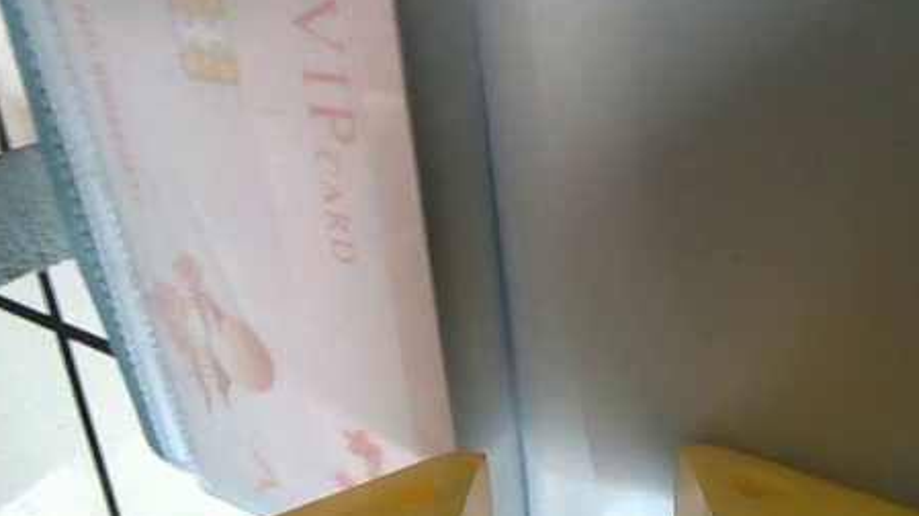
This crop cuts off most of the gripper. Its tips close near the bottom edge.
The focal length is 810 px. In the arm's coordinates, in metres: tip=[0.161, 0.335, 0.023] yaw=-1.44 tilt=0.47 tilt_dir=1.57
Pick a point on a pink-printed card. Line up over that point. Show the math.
Pink-printed card: pixel (234, 60)
Going straight down, the gripper lands at: (601, 462)
Gap right in the image ≈ -0.041 m
Gap up in the image ≈ 0.048 m
Image right, in the arm's axes = (cos(yaw), sin(yaw)) = (cos(-1.44), sin(-1.44)) = (0.130, -0.991)
Image up, in the arm's axes = (-sin(yaw), cos(yaw)) = (0.991, 0.130)
Move = gap right · image right + gap up · image up = -0.041 · (0.130, -0.991) + 0.048 · (0.991, 0.130) = (0.042, 0.047) m
Goal = tip + move = (0.161, 0.335) + (0.042, 0.047) = (0.203, 0.382) m
Length of the move = √(0.042² + 0.047²) = 0.063 m
Already lined up (within 0.02 m)? 0.063 ≥ 0.02, so no
